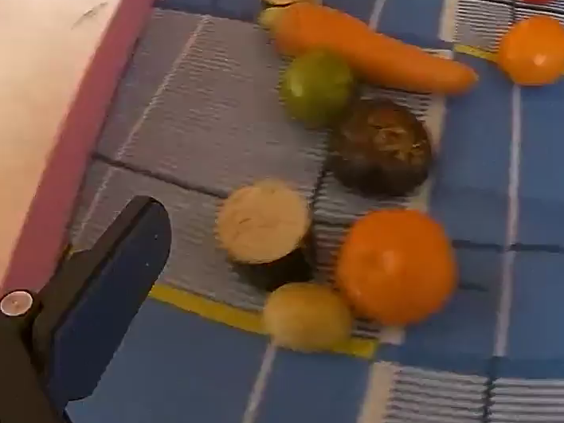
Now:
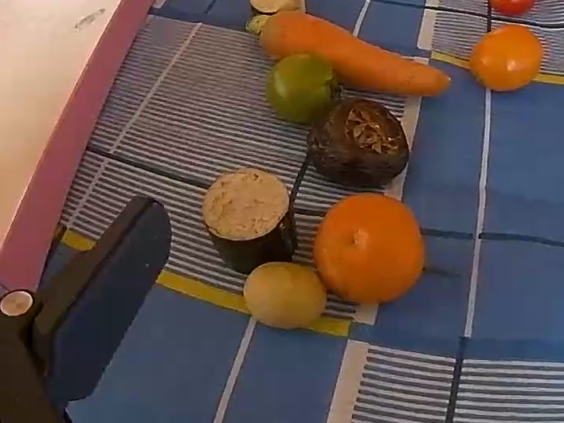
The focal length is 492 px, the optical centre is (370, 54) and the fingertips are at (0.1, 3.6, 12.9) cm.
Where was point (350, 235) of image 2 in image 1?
[375, 254]
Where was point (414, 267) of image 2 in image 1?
[442, 283]
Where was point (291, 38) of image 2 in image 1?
[306, 33]
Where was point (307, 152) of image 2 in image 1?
[327, 157]
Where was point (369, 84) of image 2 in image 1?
[390, 81]
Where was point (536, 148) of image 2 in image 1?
out of view
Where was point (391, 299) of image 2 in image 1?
[419, 318]
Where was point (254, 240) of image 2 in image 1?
[273, 262]
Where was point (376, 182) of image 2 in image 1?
[400, 190]
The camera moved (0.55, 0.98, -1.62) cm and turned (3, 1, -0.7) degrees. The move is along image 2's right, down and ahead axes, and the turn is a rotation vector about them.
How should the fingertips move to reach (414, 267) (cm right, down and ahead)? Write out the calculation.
In image 1: (442, 283)
Lens distortion: too large to triangulate
Depth by eye ≈ 15.7 cm
Right of the camera ≈ 1.5 cm
Down from the camera ≈ 7.3 cm
From the fingertips = (right, down, depth) - fingertips = (1.5, 7.3, 15.7) - (0.1, 3.6, 12.9) = (1.4, 3.7, 2.8) cm
Between the fingers? no
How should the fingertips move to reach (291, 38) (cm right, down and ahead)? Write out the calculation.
In image 1: (306, 33)
Lens distortion: small
Corrected for the turn = (306, 33) rotated by (-3, -1, 0.7) degrees = (297, 58)
Shift in y = 58 - 38 = 20 px
Pixels from centre = 58 - 54 = 4 px
Depth = (focal length × move down - pixels from centre × move ahead) / shift = (492 × 0.98 - 4 × (-1.62)) / 20 = (482.16 - (-6.48)) / 20 = 488.64 / 20 = 24.4 cm
Right of the camera = (x - centre x) × depth / focal length = (291 - 370) × 24.4 / 492 = -3.9 cm
Down from the camera = (y - centre y) × depth / focal length = (38 - 54) × 24.4 / 492 = -0.8 cm
From the fingertips = (right, down, depth) - fingertips = (-3.9, -0.8, 24.4) - (0.1, 3.6, 12.9) = (-4.0, -4.4, 11.5) cm
Between the fingers? no
